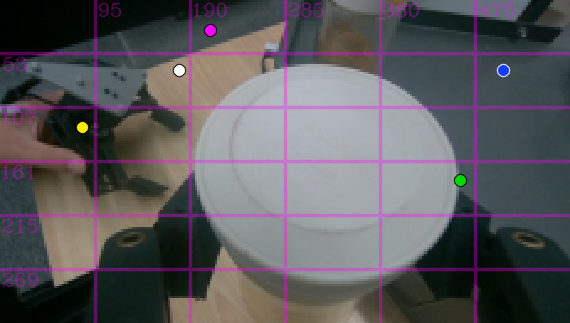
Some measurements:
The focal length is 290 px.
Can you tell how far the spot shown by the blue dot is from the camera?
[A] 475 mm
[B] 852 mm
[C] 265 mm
C
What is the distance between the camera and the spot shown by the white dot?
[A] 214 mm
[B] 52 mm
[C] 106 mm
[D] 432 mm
D
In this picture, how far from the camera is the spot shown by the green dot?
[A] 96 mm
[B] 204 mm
B
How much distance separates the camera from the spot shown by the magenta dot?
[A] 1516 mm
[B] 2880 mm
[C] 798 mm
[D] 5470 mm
A
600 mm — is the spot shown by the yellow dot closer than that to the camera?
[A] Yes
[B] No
A
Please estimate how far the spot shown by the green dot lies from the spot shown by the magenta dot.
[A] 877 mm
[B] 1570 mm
B
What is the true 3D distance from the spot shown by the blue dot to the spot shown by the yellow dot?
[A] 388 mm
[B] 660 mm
A
